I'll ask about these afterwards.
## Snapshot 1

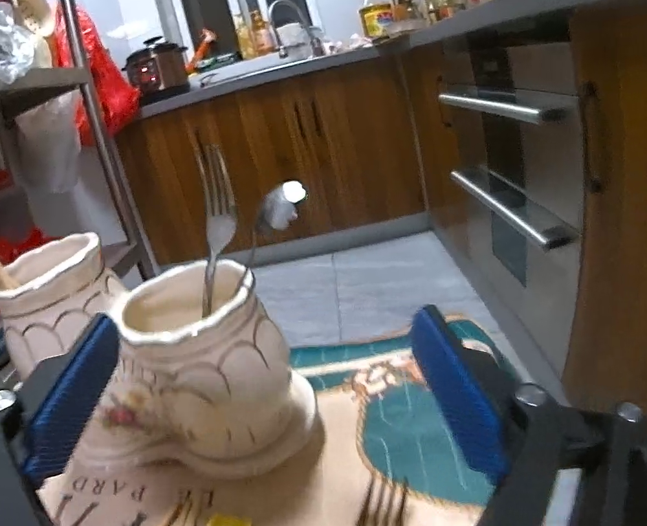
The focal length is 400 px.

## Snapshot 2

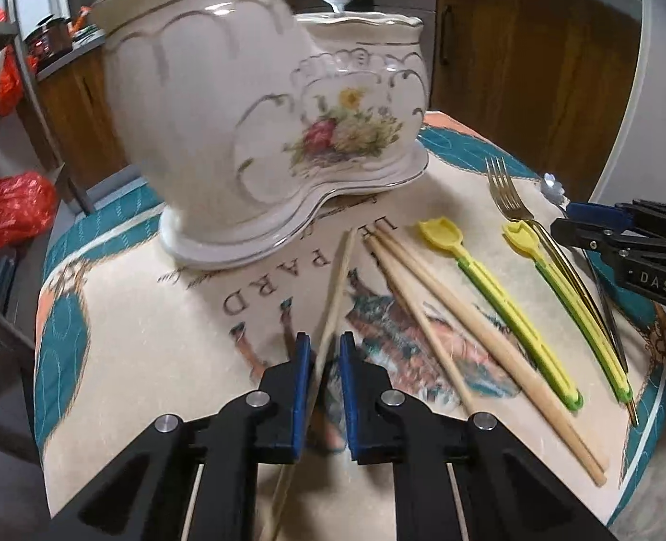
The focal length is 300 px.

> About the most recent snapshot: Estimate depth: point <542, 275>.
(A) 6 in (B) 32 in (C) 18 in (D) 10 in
A
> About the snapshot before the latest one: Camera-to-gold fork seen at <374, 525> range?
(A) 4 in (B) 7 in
B
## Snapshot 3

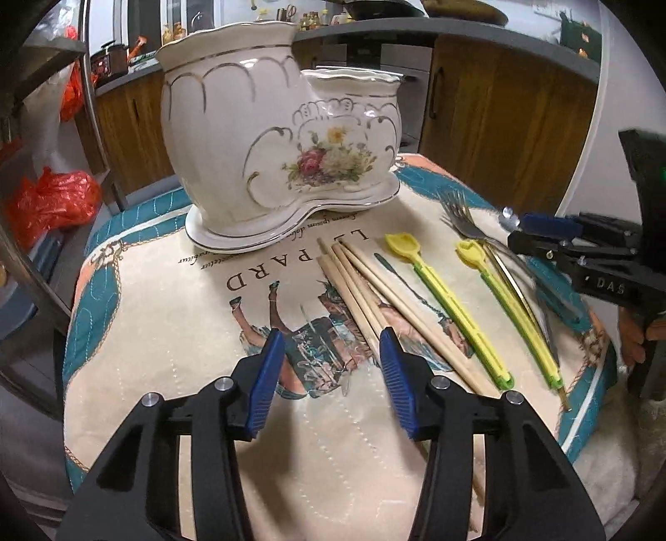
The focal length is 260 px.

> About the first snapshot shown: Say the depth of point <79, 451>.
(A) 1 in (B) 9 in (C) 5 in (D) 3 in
B
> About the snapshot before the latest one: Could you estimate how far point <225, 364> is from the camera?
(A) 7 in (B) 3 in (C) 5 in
C
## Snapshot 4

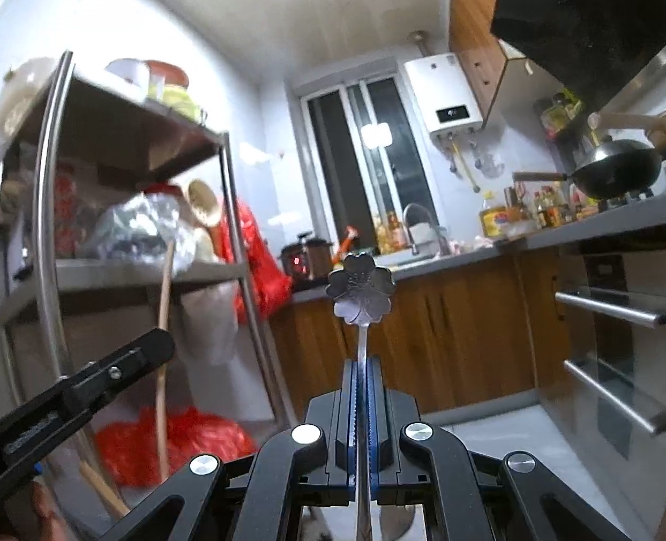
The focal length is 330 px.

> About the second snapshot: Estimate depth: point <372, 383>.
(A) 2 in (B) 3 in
B
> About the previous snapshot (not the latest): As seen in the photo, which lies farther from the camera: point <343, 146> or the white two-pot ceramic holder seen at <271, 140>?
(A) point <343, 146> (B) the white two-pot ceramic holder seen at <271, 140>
A
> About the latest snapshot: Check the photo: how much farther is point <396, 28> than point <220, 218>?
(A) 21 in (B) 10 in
A
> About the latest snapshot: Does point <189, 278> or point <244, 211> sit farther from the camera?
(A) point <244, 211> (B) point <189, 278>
A
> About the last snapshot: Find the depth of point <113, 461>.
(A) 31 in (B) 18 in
B
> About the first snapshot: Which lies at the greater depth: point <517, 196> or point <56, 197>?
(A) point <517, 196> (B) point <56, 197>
B
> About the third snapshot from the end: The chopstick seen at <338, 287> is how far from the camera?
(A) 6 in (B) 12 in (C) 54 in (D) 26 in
A
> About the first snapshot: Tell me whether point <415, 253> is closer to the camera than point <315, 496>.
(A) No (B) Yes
A
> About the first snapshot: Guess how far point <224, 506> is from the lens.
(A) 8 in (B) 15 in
A
